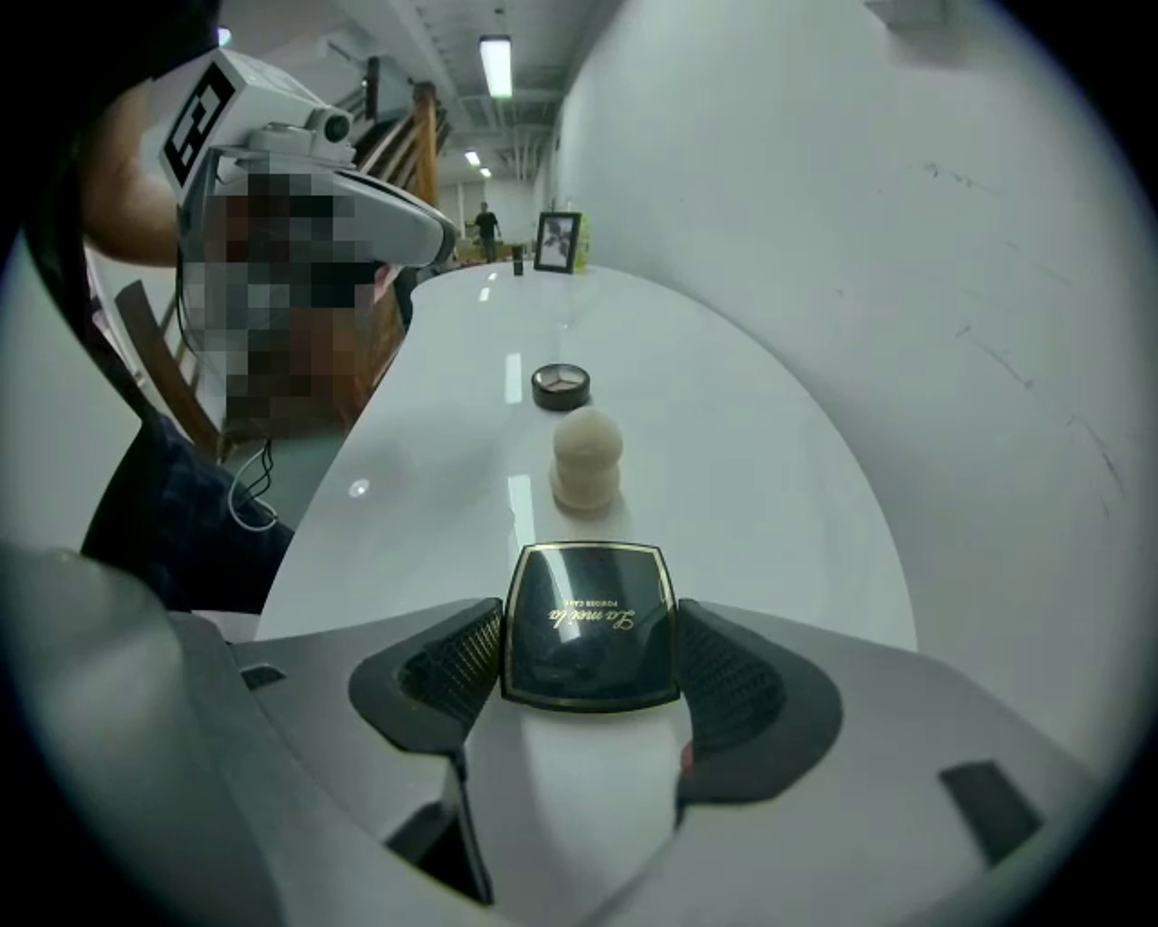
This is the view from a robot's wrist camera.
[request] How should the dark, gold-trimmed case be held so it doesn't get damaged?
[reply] Grip it gently by its opposite sides and keep it level, so the glossy lid isn't scratched and the case isn't dropped.
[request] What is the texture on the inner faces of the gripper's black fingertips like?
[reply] They are covered in a ridged, grid-like texture.
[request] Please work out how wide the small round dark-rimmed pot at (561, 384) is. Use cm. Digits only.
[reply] 4.5
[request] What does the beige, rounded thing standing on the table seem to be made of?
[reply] Soft foam sponge
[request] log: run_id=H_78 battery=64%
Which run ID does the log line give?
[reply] The log line gives the run ID as H_78.
